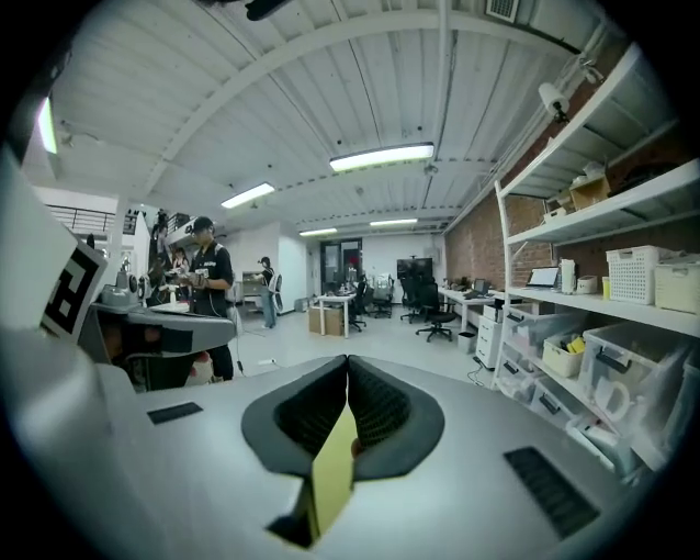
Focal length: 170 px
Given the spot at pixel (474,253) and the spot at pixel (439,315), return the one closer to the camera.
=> spot at pixel (439,315)
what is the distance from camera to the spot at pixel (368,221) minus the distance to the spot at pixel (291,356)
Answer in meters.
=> 2.13
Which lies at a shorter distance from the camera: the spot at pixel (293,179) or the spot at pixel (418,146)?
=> spot at pixel (418,146)
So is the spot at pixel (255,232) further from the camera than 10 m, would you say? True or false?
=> false
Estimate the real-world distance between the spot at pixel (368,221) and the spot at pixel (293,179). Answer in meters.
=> 2.31
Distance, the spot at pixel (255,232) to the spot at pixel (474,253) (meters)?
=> 5.83
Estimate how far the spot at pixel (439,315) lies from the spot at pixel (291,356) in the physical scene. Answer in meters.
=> 2.40
